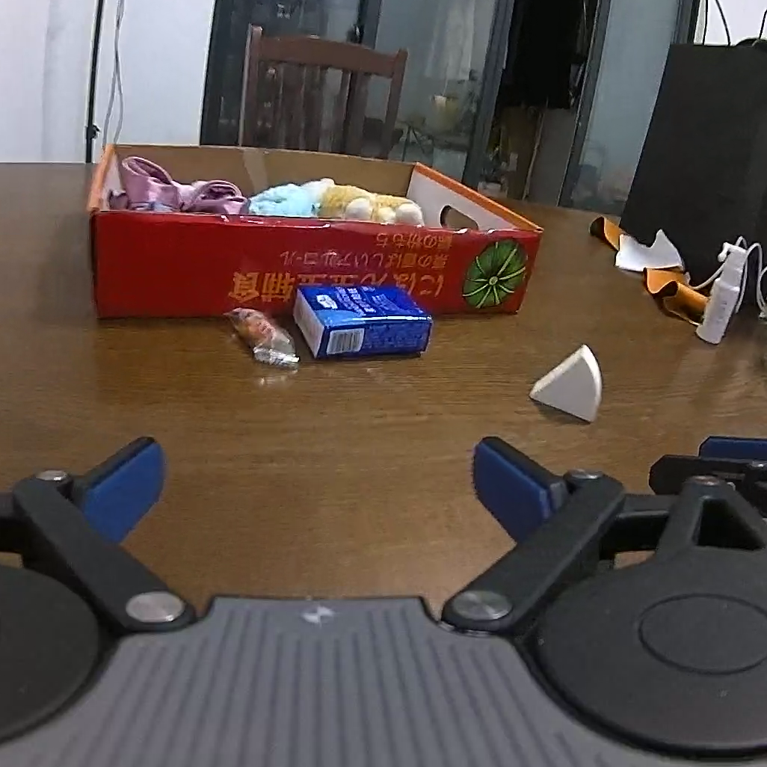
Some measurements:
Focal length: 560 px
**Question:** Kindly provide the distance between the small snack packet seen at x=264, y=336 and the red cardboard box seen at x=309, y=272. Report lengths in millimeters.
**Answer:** Estimated: 61 millimeters.

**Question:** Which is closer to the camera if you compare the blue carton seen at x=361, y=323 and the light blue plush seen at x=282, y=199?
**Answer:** The nearer one is the blue carton.

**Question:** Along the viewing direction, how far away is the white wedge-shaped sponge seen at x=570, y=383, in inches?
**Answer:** Estimated at 12.1 inches.

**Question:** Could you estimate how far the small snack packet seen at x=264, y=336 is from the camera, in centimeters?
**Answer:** The camera is 32.2 centimeters from the small snack packet seen at x=264, y=336.

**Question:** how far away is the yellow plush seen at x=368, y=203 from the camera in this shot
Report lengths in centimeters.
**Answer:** About 46.9 centimeters from the camera.

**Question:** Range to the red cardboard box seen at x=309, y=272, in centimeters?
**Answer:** About 36.1 centimeters.

